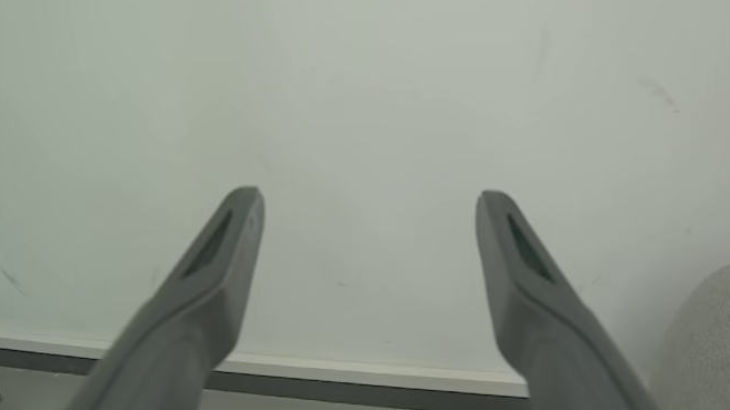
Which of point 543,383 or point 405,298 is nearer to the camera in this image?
point 543,383

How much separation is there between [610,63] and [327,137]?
0.304m

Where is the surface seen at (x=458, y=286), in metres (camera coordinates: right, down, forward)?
(0.112, 0.097, 0.665)

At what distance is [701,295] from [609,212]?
148 mm

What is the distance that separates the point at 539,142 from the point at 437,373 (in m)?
0.342

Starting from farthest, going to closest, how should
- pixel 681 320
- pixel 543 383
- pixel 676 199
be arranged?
pixel 676 199 → pixel 681 320 → pixel 543 383

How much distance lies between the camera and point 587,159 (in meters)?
0.554

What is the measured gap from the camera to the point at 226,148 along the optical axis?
65.8 centimetres

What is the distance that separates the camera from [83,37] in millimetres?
638

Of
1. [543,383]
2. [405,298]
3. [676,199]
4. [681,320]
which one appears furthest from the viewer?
[405,298]

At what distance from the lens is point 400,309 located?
703mm

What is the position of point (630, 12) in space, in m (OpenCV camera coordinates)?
(0.242, -0.176, 0.482)

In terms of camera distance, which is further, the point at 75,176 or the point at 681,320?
the point at 75,176

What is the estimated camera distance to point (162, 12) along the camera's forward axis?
599mm

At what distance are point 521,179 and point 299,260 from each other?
0.298m

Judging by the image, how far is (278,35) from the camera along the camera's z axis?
0.577 meters

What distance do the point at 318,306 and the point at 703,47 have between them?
1.736 feet

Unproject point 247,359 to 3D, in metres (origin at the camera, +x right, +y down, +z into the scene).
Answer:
(-0.170, 0.220, 0.801)

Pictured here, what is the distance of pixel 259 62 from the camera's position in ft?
1.957

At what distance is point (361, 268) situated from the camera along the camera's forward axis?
0.689 m

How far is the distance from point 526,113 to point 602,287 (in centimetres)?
22.4

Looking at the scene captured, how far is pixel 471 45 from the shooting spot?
1.743ft

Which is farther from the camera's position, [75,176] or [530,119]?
[75,176]
